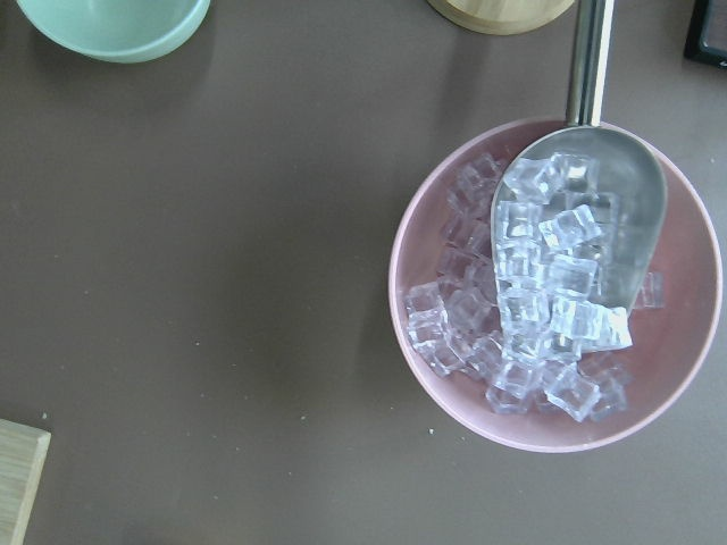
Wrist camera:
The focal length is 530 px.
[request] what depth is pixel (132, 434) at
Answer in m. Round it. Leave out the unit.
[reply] 0.39
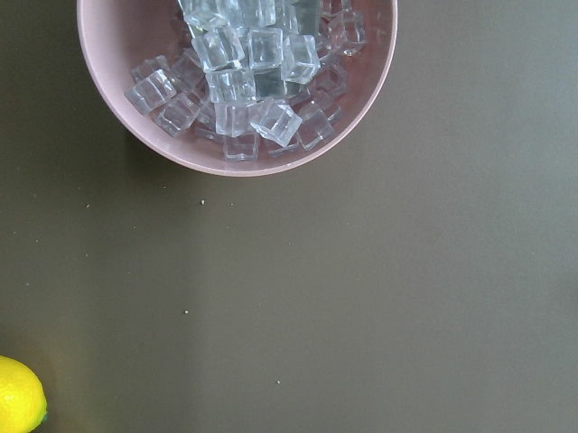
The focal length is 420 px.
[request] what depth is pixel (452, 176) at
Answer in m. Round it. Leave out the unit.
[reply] 0.37
